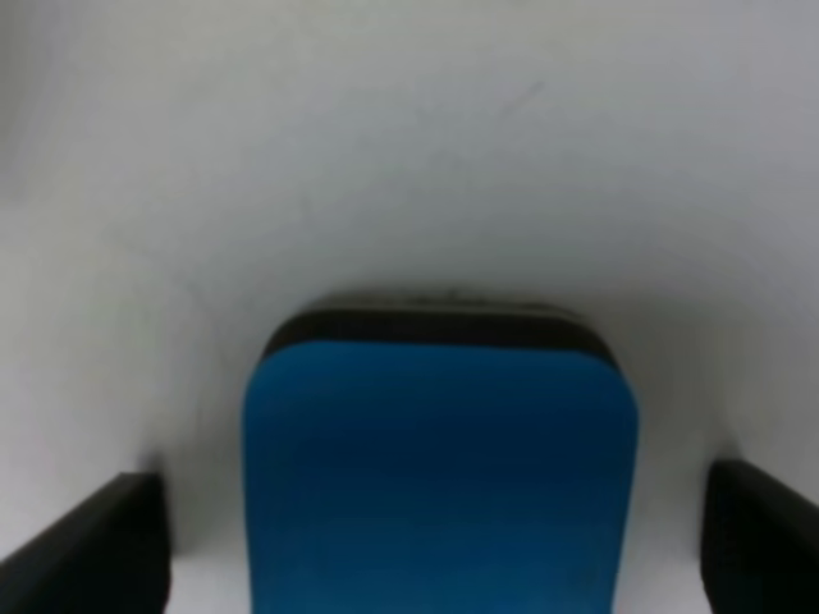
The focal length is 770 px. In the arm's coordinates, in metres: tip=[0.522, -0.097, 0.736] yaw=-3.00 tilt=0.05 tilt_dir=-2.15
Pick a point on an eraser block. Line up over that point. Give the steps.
Eraser block: pixel (442, 475)
Where the gripper would land: (438, 510)
Error right in the picture ~ -0.001 m
Error up in the picture ~ 0.015 m
Picture right, in the arm's axes = (cos(yaw), sin(yaw)) = (cos(-3.00), sin(-3.00)) = (-0.990, -0.141)
Picture up, in the arm's axes = (-sin(yaw), cos(yaw)) = (0.141, -0.990)
Move = error right * picture right + error up * picture up = -0.001 * (-0.990, -0.141) + 0.015 * (0.141, -0.990) = (0.003, -0.015) m
Target = tip + move = (0.522, -0.097) + (0.003, -0.015) = (0.525, -0.112) m
Length of the move = sqrt(0.003**2 + (-0.015)**2) = 0.015 m
Lined up already (within 0.02 m)? 0.015 < 0.02, so yes
